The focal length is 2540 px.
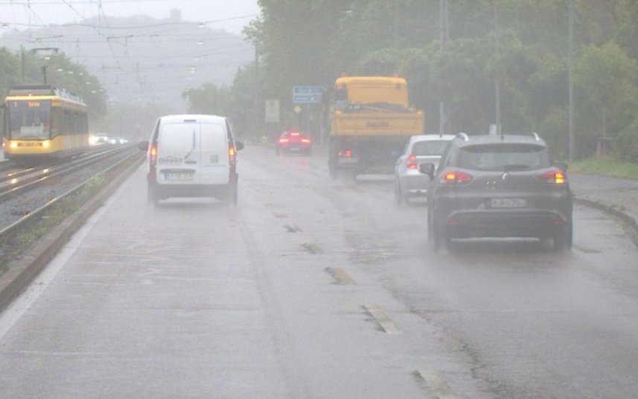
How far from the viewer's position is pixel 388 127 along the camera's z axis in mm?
70378

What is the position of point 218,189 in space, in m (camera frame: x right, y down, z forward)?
(-1.90, -0.19, 47.93)

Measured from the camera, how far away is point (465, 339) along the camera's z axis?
67.2 feet

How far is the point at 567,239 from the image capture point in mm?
30466

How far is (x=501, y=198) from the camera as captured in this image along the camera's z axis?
100.0ft

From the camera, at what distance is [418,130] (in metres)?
70.4

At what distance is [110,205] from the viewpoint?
53.6m

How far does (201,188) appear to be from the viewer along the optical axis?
47.8m

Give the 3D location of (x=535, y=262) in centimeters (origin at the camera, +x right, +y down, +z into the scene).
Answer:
(259, 75, 3059)

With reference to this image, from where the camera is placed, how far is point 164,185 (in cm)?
4784

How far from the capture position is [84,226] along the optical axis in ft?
150

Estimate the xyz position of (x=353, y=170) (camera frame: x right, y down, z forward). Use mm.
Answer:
(981, -822, 71115)
